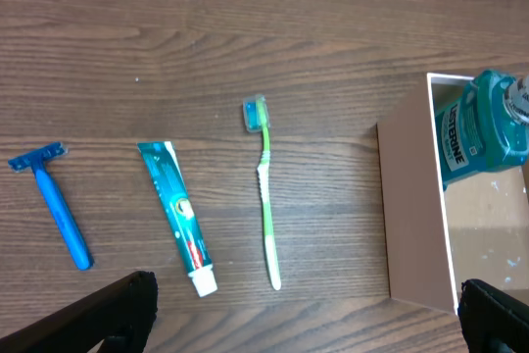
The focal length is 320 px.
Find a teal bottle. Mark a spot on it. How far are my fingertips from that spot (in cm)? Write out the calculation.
Where the fingertips would meet: at (303, 290), depth ≈ 9.5 cm
Teal bottle: at (485, 123), depth ≈ 22.9 cm
Ahead = object depth − fingertip depth = 22.9 − 9.5 = 13.4 cm
Right of the fingertips ≈ 13.0 cm
Down from the fingertips ≈ -7.3 cm
Straight-line distance = √(ahead² + right² + down²) = √(13.4² + 13.0² + (-7.3)²) = 20.0 cm
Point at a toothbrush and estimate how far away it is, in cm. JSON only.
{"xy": [254, 103], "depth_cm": 31.7}
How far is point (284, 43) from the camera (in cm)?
35.7
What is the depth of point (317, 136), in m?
0.336
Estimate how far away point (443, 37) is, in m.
0.404
